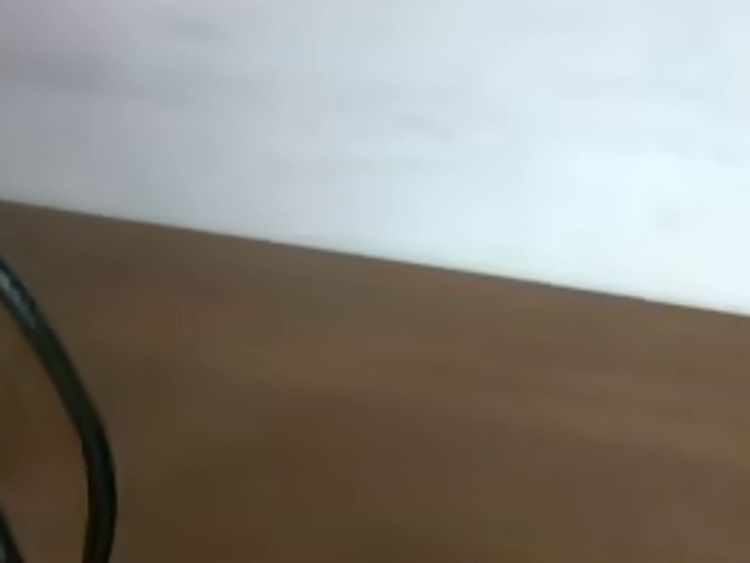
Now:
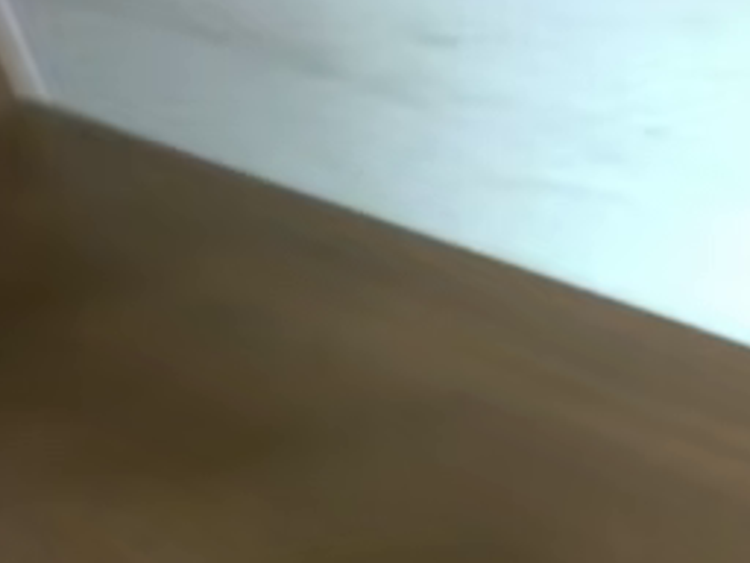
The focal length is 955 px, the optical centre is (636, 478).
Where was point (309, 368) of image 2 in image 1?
[133, 399]
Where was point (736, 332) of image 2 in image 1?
[573, 280]
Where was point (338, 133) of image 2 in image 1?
[116, 146]
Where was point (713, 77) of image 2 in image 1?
[489, 21]
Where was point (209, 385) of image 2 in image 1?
[27, 438]
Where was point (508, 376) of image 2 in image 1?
[346, 368]
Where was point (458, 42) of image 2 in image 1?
[218, 27]
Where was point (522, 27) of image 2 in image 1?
[282, 0]
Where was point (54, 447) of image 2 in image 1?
out of view
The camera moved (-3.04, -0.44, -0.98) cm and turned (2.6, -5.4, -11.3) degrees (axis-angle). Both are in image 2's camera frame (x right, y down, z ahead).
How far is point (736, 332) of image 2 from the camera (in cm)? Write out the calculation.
In image 1: (573, 280)
Lens distortion: small
With the camera's turn undone = (573, 280) rotated by (-2.6, 5.4, 11.3) degrees = (698, 325)
Parallax in x = 698 − 736 = -38 px
Pixels from centre = 698 − 636 = 62 px
Depth = (focal length × move right − pixels from centre × move ahead) ÷ parallax = (955 × (-3.04) − 62 × (-0.98)) ÷ (-38) = (-2903.2 − (-60.76)) ÷ (-38) = -2842.44 ÷ (-38) = 74.8 cm
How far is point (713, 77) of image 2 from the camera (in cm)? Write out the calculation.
In image 1: (489, 21)
Lens distortion: small
With the camera's turn undone = (489, 21) rotated by (-2.6, 5.4, 11.3) degrees = (667, 65)
Parallax in x = 667 − 713 = -46 px
Pixels from centre = 667 − 636 = 31 px
Depth = (focal length × move right − pixels from centre × move ahead) ÷ parallax = (955 × (-3.04) − 31 × (-0.98)) ÷ (-46) = (-2903.2 − (-30.38)) ÷ (-46) = -2872.82 ÷ (-46) = 62.5 cm
